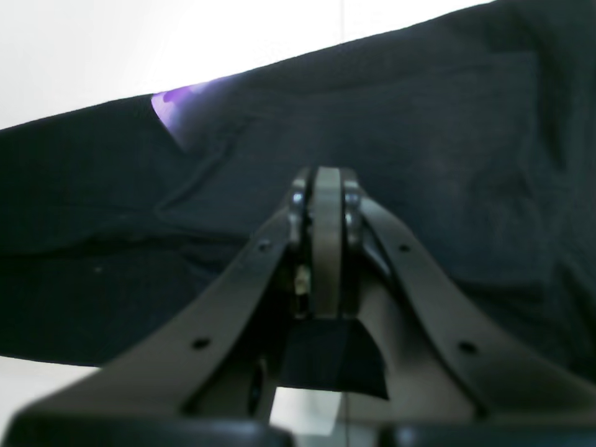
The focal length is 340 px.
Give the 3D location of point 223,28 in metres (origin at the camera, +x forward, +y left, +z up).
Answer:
(0.241, 0.051, 0.135)

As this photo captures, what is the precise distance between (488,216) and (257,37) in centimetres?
18.5

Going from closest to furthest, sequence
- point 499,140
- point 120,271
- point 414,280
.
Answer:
point 414,280 < point 499,140 < point 120,271

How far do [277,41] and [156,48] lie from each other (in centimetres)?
9.9

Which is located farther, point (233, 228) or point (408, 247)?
point (233, 228)

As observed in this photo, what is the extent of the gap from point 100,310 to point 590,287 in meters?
0.253

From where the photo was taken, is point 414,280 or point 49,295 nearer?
point 414,280

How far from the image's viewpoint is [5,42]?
13.05 inches

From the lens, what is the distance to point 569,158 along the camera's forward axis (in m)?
0.151

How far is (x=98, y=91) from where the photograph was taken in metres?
0.279

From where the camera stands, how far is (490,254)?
0.142 meters

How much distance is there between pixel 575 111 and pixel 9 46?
44.3 cm

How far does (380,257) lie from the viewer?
0.084 meters

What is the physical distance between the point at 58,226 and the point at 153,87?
11.4 cm

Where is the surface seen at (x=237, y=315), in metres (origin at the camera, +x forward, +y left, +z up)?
(0.065, 0.011, -0.017)

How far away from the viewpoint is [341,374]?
0.551 feet

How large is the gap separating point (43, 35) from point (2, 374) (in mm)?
279

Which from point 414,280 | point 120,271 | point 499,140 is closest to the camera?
point 414,280

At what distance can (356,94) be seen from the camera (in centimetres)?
18.1

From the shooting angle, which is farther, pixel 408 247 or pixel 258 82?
pixel 258 82

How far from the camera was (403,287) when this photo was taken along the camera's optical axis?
0.230ft

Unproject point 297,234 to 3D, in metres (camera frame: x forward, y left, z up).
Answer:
(0.093, 0.000, -0.003)

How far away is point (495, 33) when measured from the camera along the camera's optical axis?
6.73 inches
